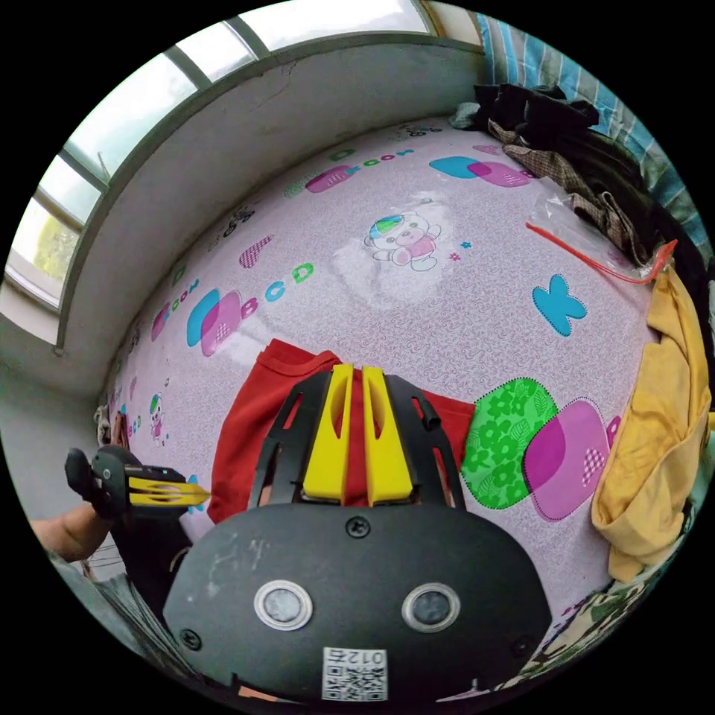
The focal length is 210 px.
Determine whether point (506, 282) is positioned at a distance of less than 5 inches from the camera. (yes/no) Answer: No
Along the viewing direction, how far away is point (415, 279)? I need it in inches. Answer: 9.7 inches
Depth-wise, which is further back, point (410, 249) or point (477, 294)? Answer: Point (410, 249)
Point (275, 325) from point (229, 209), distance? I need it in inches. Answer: 25.2 inches
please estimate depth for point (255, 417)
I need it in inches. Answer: 8.8 inches
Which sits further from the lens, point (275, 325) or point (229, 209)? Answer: Point (229, 209)
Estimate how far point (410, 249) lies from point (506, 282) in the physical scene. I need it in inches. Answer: 5.4 inches
